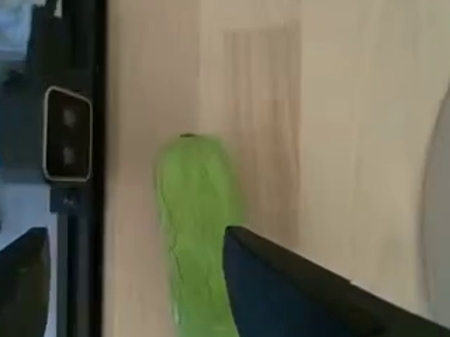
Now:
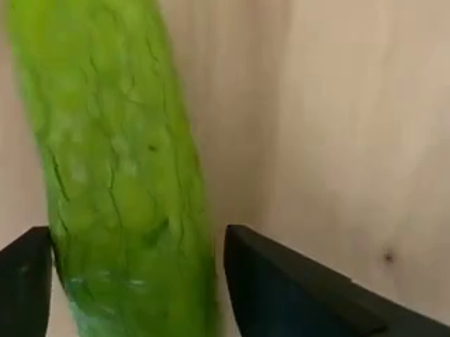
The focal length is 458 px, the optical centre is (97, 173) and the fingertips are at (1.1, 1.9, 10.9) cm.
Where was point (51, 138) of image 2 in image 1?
[175, 249]
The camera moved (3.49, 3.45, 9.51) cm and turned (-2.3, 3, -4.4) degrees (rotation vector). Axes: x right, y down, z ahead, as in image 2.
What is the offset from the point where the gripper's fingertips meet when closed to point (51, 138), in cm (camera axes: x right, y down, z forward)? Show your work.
Match in image 1: (175, 249)
Lens distortion: small
Without the rotation = (175, 249) rotated by (2.3, -3, 4.4) degrees = (145, 235)
Disparity in y = 235 - 138 = 97 px
Pixels from centre = 235 - 173 = 62 px
Depth = (focal length * move down - pixels from centre * move ahead) / disparity = (458 * 3.45 - 62 * 9.51) / 97 = (1580.1 - 589.62) / 97 = 990.48 / 97 = 10.2 cm
Right of the camera = (x - centre x) * depth / focal length = (51 - 97) * 10.2 / 458 = -1.0 cm
Down from the camera = (y - centre y) * depth / focal length = (138 - 173) * 10.2 / 458 = -0.8 cm
From the fingertips = (right, down, depth) - fingertips = (-1.0, -0.8, 10.2) - (1.1, 1.9, 10.9) = (-2.1, -2.7, -0.7) cm
Is that point where the fingertips would close? no
